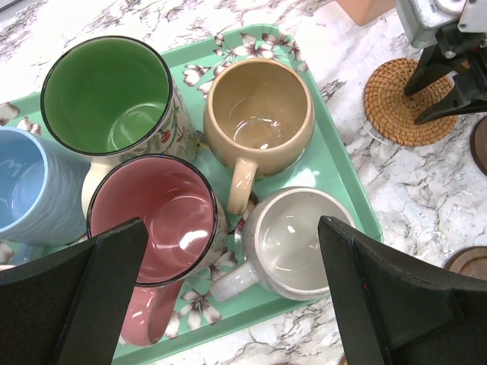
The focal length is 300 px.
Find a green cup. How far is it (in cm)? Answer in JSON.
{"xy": [114, 108], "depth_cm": 30.1}
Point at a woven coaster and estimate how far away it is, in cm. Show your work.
Pixel: (391, 110)
Edges: (368, 81), (453, 127)
Apparent size = √((453 - 368)² + (127 - 81)²) = 97 px
Actual size ≈ 10.7 cm
Depth = focal length · actual size / apparent size = 300 · 10.7 / 97 = 33.1 cm
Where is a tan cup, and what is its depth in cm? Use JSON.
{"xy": [259, 112], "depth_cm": 31.3}
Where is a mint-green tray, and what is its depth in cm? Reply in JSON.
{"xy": [325, 169], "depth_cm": 32.1}
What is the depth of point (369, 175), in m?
0.32
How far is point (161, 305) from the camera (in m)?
0.22
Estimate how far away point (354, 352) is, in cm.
10.4
